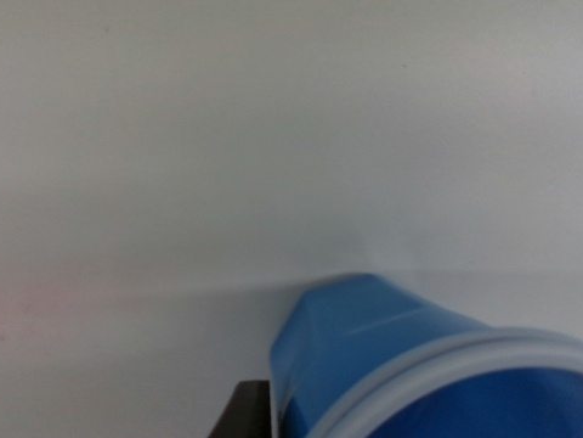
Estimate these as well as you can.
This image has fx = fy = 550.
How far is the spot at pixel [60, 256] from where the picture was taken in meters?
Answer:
0.154
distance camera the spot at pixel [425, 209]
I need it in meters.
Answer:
0.155
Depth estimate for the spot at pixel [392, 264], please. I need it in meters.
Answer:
0.160
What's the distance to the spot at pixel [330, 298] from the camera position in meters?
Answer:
0.161
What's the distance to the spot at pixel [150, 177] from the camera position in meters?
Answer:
0.149
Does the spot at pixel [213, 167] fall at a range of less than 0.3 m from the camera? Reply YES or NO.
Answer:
YES
